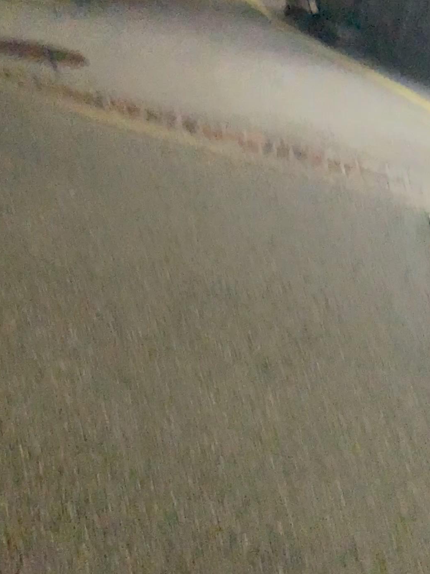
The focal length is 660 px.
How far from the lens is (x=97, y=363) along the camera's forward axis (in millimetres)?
2516

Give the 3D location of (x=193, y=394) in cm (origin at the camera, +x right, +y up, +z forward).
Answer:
(-8, -40, 247)

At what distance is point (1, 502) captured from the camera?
1.89 m

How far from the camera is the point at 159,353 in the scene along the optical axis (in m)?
2.65

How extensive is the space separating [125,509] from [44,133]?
10.8 feet

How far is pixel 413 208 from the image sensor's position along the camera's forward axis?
469 cm

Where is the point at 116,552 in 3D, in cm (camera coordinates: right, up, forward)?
(-27, -72, 183)

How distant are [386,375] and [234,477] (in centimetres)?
98

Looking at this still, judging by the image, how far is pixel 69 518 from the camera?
74.4 inches

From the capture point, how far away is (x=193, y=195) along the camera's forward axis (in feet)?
13.6

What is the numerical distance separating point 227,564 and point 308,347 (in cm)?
121

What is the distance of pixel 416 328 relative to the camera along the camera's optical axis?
322 cm

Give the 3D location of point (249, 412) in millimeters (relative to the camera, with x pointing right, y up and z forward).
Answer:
(127, -461, 2448)

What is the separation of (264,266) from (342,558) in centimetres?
177

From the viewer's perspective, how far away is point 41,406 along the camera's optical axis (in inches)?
88.5

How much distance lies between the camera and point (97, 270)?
10.2 ft

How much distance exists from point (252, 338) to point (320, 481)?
0.81m

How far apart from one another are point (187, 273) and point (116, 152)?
65.1 inches
